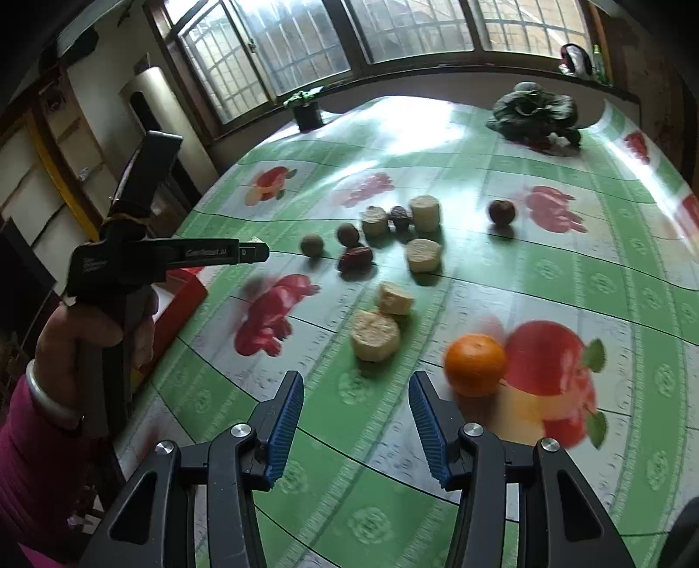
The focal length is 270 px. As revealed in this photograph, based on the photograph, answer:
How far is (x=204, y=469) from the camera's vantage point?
0.06m

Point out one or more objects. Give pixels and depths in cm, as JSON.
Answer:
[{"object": "orange", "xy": [475, 364], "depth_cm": 11.5}]

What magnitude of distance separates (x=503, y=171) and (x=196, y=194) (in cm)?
198.8

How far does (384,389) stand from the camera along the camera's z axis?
150 mm

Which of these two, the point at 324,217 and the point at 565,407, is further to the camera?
the point at 324,217

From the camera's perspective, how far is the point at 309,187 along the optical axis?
14.56 inches

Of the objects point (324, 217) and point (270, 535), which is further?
point (324, 217)

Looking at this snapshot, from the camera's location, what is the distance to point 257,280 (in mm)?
261

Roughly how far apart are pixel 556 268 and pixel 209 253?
245 millimetres

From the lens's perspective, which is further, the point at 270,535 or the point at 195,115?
the point at 195,115

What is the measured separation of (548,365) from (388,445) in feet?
0.34

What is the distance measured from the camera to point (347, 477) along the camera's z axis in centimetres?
12.3

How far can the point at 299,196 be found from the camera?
36.4 centimetres

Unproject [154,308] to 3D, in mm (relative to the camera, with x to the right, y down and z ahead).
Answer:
(-143, -1, 157)

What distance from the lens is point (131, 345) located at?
0.14m

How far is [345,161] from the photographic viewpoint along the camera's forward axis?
1.255 ft

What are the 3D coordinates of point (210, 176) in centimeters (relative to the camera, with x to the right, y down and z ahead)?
(-106.6, -101.2, 165.1)

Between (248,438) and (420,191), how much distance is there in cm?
28.4
